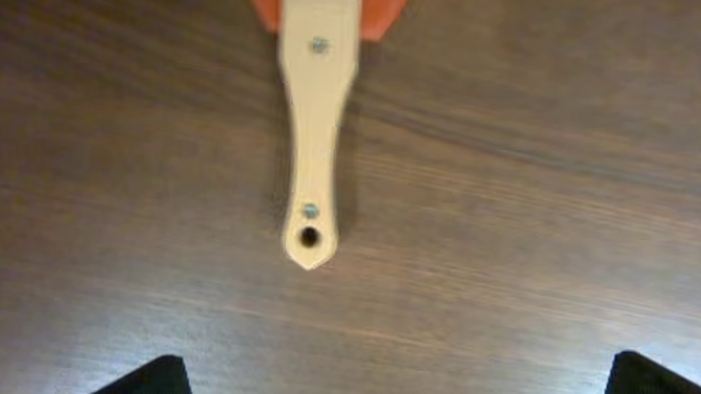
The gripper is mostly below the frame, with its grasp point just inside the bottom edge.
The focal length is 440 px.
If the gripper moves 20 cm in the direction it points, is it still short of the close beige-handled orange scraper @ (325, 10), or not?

No.

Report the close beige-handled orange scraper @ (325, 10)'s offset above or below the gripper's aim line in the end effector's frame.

Up: 7.0 cm.

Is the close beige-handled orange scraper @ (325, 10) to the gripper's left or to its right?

left

